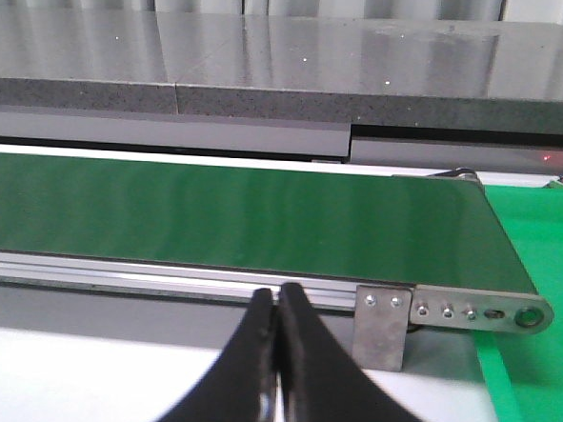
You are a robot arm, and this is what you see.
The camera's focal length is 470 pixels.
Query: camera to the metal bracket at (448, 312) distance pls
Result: Approximately 29.5 cm.
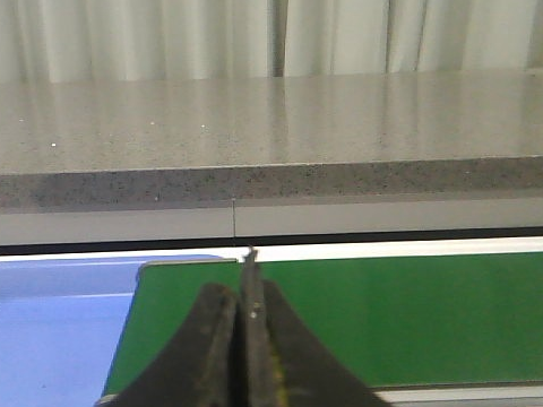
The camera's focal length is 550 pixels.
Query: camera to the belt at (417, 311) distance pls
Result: Approximately 38.1 cm.
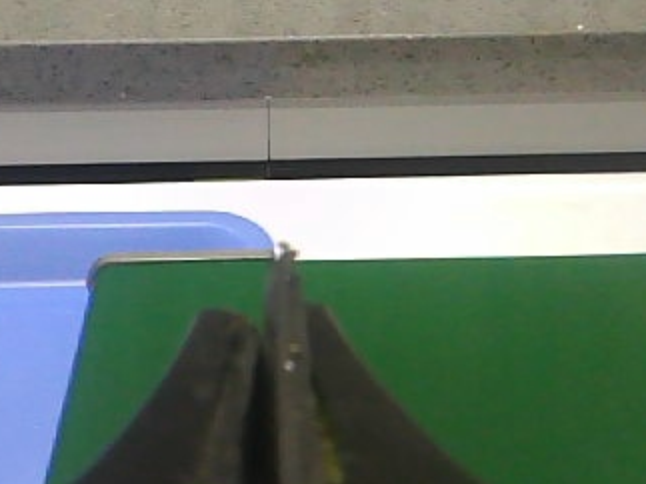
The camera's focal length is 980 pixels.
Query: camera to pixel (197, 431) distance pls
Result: Approximately 8.4 cm.
